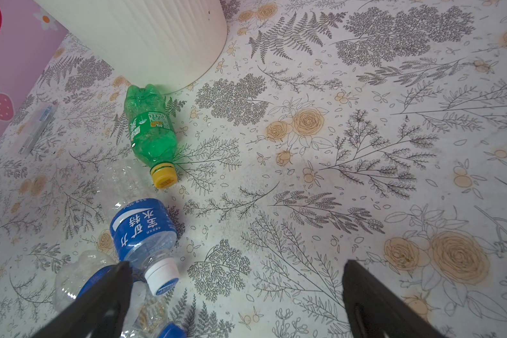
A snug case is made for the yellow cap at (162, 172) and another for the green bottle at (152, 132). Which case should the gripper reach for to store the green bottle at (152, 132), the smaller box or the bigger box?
The bigger box
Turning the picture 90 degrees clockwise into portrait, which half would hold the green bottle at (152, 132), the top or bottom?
Top
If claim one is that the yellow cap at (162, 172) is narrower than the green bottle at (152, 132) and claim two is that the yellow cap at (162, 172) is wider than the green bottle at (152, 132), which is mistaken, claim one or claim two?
Claim two
